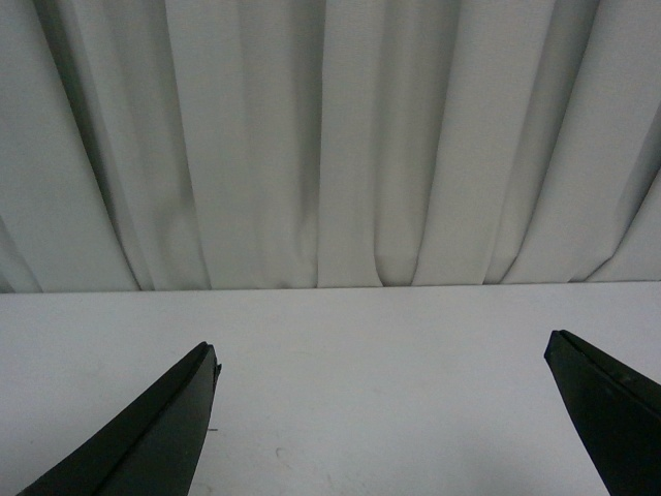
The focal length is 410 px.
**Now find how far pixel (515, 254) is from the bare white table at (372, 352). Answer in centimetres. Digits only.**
23.0

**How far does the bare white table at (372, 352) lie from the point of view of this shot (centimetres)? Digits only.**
45.4

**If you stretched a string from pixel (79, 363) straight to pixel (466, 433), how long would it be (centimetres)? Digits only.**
40.5

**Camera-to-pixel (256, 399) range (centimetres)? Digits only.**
39.9

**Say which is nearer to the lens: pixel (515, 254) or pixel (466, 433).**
pixel (466, 433)

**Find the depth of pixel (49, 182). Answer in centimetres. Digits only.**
44.4

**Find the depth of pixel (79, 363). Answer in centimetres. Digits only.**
44.3

